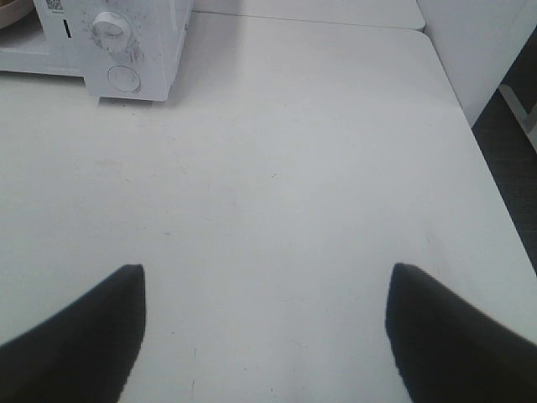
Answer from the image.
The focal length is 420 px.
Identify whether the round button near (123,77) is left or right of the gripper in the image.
left
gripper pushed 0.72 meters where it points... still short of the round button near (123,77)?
no
